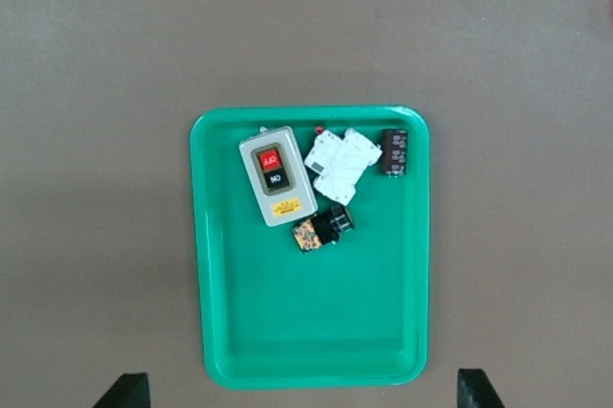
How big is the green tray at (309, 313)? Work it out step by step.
Actual size ≈ 33.1 cm
Opposite edges: (309, 106), (314, 386)
Size in the image = √((314 − 309)² + (386 − 106)²) = 280 px
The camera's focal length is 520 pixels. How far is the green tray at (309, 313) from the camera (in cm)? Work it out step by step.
Depth = focal length × actual size / size in the image = 520 × 33.1 / 280 = 61.5 cm
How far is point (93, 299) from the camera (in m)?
0.623
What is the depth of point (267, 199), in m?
0.558
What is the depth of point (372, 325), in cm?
63.7
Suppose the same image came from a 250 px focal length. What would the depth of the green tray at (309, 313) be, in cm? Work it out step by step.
Depth = focal length × actual size / size in the image = 250 × 33.1 / 280 = 29.6 cm
